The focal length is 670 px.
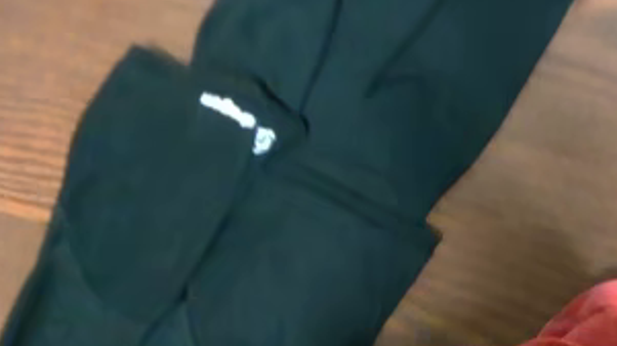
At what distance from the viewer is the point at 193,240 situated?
428 mm

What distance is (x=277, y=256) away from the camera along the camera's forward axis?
414 mm

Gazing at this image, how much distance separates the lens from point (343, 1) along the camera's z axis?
19.51 inches

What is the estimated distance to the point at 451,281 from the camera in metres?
0.398

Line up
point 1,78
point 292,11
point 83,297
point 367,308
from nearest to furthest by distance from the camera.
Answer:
1. point 367,308
2. point 83,297
3. point 292,11
4. point 1,78

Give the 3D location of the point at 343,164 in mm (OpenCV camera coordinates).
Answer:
(24, -5, 436)

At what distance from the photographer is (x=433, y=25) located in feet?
1.556

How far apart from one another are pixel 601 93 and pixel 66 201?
0.367 meters

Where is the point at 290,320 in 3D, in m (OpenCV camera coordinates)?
(-0.010, 0.088, 0.397)

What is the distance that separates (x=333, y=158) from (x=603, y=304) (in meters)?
0.190

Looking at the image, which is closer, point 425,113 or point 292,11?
point 425,113

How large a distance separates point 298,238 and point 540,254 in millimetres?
150

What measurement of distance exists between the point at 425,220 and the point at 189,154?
16.0 centimetres

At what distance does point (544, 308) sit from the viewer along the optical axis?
37.9cm

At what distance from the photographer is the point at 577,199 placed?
40.6 centimetres

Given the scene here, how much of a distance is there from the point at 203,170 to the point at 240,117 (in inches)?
1.70

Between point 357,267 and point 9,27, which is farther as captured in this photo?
point 9,27

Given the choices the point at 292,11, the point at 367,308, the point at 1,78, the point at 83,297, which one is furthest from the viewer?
the point at 1,78

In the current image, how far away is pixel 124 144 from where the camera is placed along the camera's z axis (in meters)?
0.471

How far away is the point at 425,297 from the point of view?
39.7 cm

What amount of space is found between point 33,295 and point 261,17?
240 millimetres

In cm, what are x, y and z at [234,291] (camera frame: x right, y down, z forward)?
(-4.3, 7.2, 40.9)
